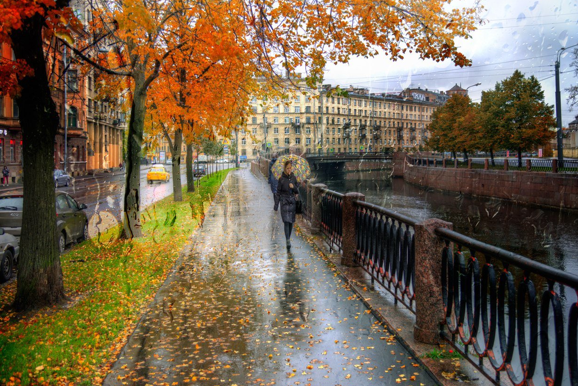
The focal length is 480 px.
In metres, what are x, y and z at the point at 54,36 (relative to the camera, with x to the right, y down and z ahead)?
(-3.34, -2.23, 6.95)

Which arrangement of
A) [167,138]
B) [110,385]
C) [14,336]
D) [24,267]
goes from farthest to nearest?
[167,138] → [24,267] → [14,336] → [110,385]

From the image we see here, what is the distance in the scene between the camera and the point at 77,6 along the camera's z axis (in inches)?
526

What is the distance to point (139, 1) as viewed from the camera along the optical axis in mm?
6940

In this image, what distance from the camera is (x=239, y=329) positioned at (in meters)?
5.56

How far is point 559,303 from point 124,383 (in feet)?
11.4

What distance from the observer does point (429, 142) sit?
3122 inches

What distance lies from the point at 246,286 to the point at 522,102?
1820 inches

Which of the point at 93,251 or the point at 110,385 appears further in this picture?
the point at 93,251

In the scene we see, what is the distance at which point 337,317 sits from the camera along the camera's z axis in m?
5.90

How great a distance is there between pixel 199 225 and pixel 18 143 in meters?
38.0

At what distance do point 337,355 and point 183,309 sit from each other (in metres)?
2.48

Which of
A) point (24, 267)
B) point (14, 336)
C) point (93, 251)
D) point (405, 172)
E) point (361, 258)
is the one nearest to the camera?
point (14, 336)

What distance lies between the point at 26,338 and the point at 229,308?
234cm

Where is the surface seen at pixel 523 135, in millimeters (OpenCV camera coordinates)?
(22511, -5467, 46338)

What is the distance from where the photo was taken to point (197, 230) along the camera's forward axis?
545 inches

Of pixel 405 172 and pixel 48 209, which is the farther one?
pixel 405 172

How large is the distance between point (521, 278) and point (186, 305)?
29.8 feet

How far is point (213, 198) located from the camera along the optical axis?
24.8 m

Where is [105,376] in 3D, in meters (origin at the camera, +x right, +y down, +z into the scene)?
(-1.66, 1.65, 4.39)

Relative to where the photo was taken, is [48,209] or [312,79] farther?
[312,79]

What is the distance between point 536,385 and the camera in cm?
565

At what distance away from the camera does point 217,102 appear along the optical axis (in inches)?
703
